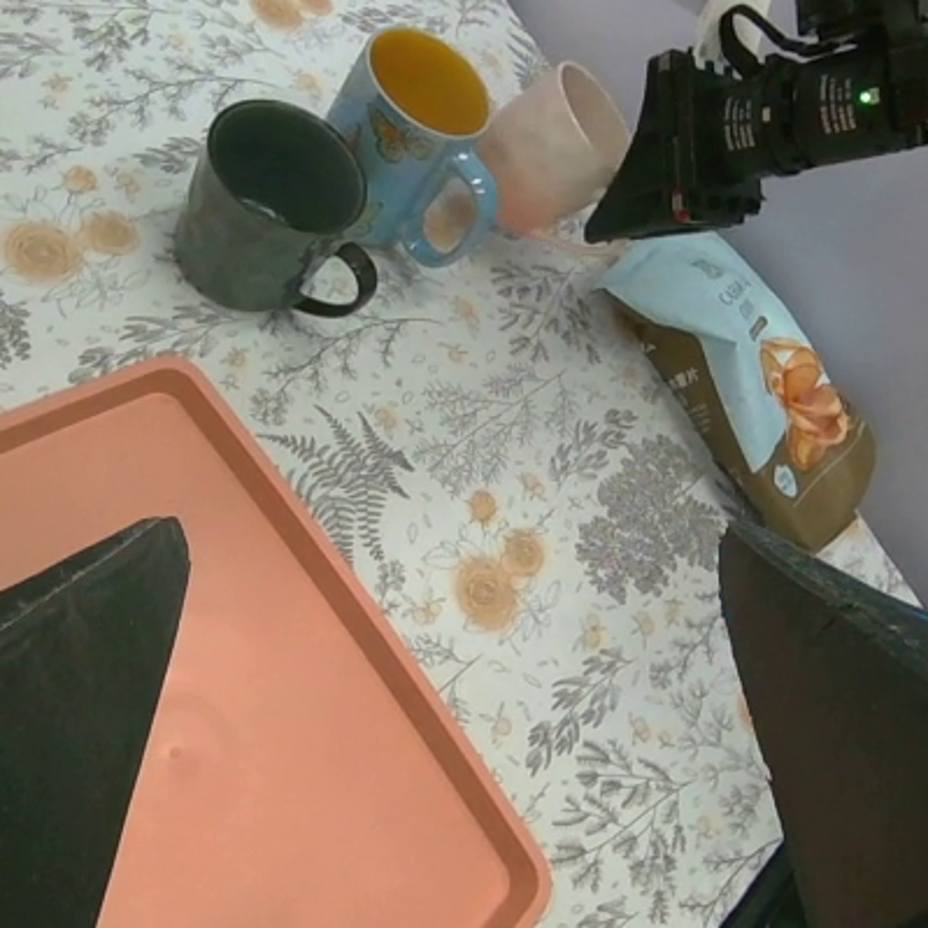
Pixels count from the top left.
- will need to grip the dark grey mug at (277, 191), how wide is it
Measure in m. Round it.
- 0.10 m
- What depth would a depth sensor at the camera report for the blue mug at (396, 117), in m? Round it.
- 0.51 m
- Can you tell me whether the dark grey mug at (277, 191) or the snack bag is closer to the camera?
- the dark grey mug
